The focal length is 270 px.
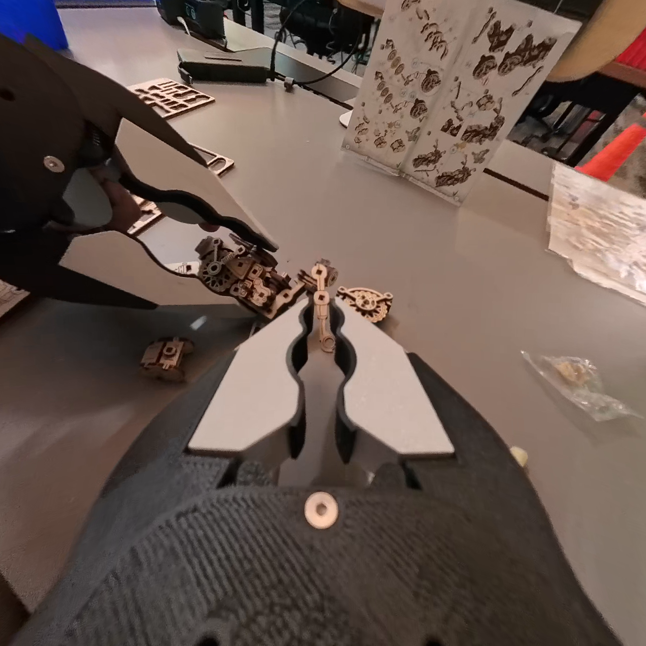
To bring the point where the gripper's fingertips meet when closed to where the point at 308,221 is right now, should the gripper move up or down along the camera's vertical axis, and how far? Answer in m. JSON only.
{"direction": "up", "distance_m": 0.089}

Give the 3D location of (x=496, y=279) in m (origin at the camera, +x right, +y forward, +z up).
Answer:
(0.175, 0.273, 0.044)

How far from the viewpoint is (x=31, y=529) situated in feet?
0.398

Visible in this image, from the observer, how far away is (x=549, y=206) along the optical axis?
37.7 centimetres

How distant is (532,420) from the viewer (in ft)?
0.631

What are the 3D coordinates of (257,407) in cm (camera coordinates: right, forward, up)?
(-1.8, 7.4, -2.3)

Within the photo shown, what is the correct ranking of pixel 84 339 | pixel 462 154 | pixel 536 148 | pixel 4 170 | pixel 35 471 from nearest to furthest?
1. pixel 4 170
2. pixel 35 471
3. pixel 84 339
4. pixel 462 154
5. pixel 536 148

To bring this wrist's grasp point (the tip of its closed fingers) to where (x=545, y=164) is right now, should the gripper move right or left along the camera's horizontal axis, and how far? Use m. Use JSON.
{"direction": "right", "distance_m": 0.382}

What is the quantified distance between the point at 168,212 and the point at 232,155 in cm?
19.1

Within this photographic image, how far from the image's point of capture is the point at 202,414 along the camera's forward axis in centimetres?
7.2

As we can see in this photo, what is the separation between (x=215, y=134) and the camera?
34.2 centimetres

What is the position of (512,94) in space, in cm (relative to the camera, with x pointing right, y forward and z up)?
(19.3, 27.5, 23.2)

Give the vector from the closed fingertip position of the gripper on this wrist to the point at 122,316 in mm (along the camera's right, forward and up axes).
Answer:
(-137, 33, -10)

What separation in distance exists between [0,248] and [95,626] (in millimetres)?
130

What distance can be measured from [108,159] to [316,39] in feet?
7.041

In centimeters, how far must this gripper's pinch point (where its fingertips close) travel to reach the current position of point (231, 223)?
7.4

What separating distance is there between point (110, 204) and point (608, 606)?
337 mm

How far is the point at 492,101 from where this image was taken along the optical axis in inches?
11.20

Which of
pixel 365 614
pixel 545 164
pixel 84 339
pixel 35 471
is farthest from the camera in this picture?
pixel 545 164

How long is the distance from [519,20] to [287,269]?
31.6cm

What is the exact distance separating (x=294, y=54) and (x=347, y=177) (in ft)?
1.561

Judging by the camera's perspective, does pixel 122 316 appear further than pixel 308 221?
No

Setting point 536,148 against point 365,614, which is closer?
point 365,614

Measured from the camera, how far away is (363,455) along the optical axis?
7.2 cm

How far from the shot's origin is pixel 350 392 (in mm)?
79

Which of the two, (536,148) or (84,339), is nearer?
(84,339)

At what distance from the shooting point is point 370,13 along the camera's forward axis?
318 millimetres
